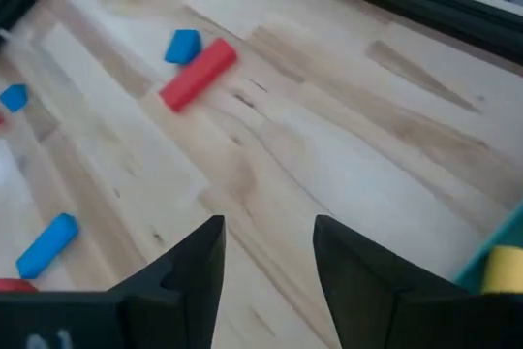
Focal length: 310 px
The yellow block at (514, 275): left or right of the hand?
Right
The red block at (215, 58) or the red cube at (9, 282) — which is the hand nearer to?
The red block
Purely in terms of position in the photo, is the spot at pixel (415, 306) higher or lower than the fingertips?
Lower
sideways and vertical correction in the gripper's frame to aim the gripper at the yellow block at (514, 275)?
Right 13.7 cm and down 5.3 cm
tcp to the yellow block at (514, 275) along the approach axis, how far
4.3 cm
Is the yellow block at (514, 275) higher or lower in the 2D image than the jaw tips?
Lower
